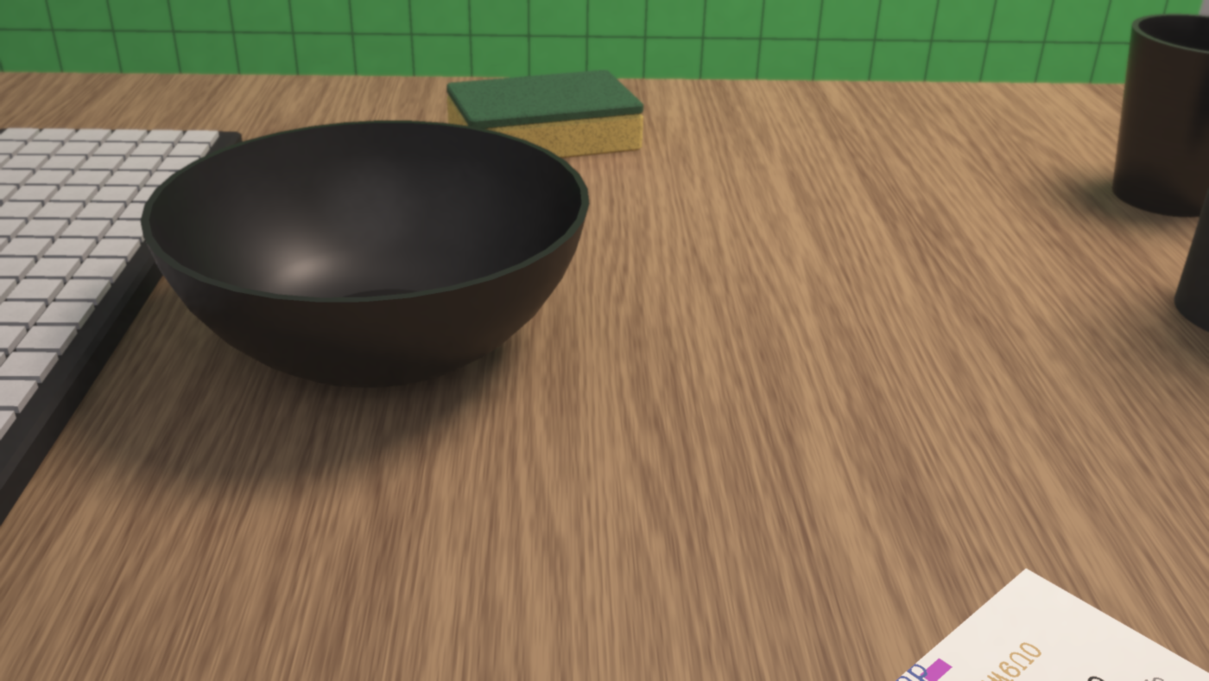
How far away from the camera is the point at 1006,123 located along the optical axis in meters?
0.707

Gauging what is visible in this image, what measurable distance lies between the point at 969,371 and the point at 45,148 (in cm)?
46.8

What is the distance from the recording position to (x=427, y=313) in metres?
0.379

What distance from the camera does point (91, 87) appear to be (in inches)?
28.48

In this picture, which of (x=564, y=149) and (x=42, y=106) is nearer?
(x=564, y=149)

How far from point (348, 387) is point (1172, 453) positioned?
0.305 metres

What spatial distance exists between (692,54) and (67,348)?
0.691 meters

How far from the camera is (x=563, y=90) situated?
2.150 feet

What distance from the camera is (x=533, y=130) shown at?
625 mm

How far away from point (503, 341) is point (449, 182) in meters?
0.113

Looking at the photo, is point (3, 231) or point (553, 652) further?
point (3, 231)

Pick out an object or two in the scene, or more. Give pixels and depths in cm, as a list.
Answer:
- sponge (553, 111): 62.5 cm

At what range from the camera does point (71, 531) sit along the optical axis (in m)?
0.364

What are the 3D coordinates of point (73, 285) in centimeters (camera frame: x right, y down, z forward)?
(-21.6, -2.2, 46.7)

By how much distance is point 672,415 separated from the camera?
1.402 feet

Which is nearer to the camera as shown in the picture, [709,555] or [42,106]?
[709,555]

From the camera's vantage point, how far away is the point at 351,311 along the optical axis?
1.216 ft

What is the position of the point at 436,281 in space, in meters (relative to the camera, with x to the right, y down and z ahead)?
(-0.073, -0.026, 0.501)
